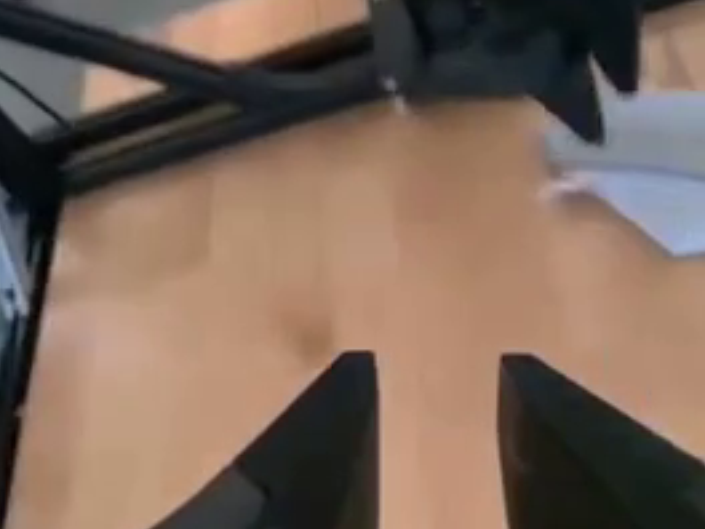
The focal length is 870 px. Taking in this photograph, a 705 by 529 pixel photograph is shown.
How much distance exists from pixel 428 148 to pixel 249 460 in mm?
553

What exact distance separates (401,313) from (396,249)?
50 millimetres

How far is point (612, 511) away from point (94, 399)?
56.8cm

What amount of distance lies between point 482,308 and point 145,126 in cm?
34.4

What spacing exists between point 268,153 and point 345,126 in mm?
65

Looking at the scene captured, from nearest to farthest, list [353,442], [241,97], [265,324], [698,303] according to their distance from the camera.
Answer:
[353,442] < [698,303] < [265,324] < [241,97]

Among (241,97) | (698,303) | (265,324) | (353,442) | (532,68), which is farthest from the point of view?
(241,97)

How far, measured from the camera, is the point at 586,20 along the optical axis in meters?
0.395

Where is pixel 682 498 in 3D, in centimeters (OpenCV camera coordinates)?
(2.7, 1.9, 6.9)

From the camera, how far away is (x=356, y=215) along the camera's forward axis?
1.988 ft

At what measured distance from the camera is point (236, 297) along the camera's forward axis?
60.4 cm

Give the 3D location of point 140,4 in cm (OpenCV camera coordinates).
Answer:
(-58.7, -72.2, 240.7)

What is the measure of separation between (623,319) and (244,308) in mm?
251

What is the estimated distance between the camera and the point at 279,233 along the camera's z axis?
24.53 inches

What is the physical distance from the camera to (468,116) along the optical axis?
62.0cm

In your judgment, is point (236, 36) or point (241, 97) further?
point (236, 36)

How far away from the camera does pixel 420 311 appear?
0.543m

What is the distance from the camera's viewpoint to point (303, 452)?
0.077 metres

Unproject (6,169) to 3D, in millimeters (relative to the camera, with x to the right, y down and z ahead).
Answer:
(-273, -75, 690)

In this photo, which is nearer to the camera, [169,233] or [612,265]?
[612,265]

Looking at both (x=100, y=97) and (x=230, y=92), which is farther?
(x=100, y=97)

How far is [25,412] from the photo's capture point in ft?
2.024

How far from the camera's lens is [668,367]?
46.4cm
